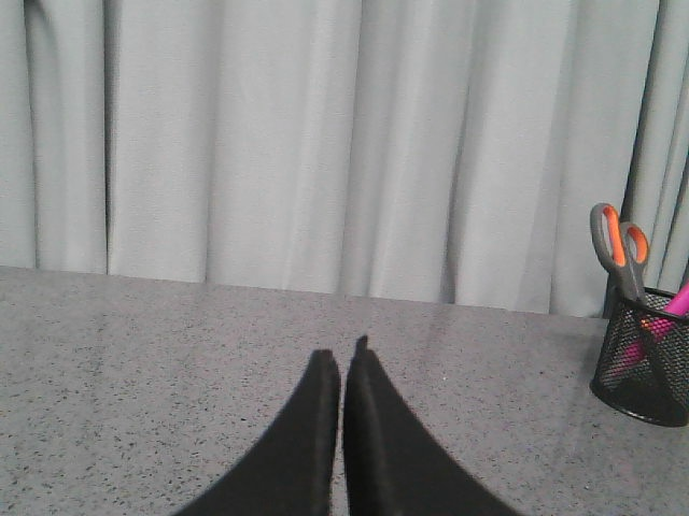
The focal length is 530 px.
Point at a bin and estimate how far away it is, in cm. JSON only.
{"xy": [645, 358], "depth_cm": 44.7}
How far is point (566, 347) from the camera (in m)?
0.587
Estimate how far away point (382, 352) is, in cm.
50.9
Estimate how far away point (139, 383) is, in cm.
39.5
